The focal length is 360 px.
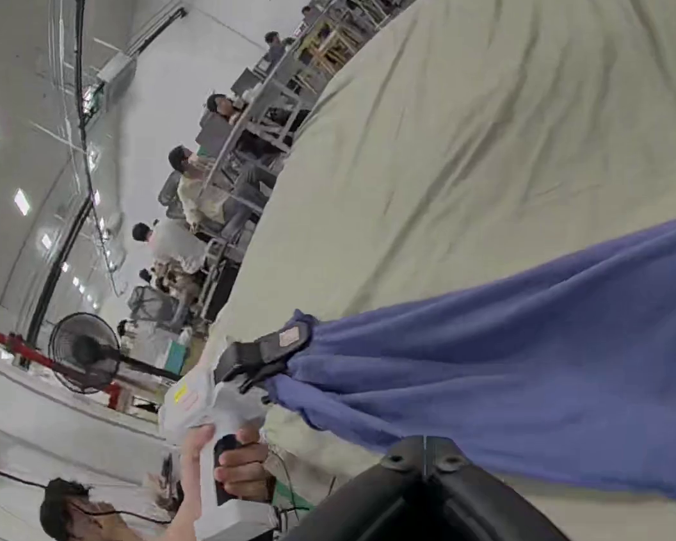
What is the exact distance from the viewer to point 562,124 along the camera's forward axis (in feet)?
0.932

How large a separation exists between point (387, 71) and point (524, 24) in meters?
0.482

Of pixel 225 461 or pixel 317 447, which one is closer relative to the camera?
pixel 225 461

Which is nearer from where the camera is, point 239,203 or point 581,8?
point 581,8

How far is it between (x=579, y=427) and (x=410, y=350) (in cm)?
15.0

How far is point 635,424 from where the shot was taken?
0.466 feet

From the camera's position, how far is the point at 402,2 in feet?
13.191

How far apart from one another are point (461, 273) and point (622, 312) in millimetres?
165

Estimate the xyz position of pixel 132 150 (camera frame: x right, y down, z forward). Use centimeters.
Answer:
(-505.5, -281.0, 772.1)

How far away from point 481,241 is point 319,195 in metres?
0.548

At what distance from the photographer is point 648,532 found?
107mm

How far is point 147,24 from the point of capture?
7417mm

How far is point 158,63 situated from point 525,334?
10.840 meters

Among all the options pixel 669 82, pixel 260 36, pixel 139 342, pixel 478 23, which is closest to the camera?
pixel 669 82

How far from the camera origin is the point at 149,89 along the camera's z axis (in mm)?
7968

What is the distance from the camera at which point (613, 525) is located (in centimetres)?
12.7

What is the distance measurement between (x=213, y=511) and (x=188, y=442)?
9.1cm

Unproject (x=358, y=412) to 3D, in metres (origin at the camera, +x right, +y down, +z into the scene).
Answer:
(0.014, 0.122, 0.300)

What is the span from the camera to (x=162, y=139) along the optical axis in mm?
8106

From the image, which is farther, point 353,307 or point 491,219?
point 353,307

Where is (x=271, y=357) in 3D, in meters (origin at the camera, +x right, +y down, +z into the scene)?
(-0.072, 0.091, 0.379)

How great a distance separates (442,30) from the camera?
2.243ft

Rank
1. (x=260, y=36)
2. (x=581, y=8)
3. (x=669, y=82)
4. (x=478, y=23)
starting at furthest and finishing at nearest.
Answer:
(x=260, y=36)
(x=478, y=23)
(x=581, y=8)
(x=669, y=82)
